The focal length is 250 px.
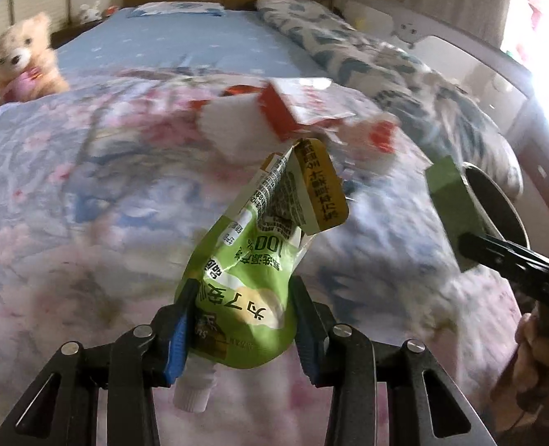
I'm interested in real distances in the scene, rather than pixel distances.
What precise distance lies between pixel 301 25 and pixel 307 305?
135.2cm

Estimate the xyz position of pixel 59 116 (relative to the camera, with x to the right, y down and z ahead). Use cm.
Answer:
(-27.5, -14.2, 22.0)

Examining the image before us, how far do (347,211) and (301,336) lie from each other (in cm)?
5.9

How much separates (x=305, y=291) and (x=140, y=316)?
0.316 feet

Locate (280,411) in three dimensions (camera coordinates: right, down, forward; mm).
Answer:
(7, 103, 112)

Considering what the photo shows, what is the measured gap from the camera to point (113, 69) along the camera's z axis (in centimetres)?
44.3

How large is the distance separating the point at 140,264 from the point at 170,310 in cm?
7.9

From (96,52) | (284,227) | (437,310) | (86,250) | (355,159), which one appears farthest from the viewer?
(96,52)

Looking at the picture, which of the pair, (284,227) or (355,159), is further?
(355,159)

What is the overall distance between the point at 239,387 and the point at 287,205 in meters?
0.100

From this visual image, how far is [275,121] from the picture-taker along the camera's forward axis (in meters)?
0.198

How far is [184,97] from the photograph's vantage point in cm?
28.4

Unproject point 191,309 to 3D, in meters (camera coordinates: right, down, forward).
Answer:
(-0.030, 0.032, 0.088)

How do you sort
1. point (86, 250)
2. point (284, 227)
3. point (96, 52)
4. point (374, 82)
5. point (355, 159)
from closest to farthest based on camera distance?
point (284, 227)
point (86, 250)
point (355, 159)
point (374, 82)
point (96, 52)

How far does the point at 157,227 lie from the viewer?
166 mm

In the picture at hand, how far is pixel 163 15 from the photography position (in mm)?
1090

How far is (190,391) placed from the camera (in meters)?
0.087

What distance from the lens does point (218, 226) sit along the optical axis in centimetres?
10.6

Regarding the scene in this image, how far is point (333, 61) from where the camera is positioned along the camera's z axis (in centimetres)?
69.6

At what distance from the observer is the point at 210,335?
0.086 metres

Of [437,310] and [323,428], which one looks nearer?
[323,428]
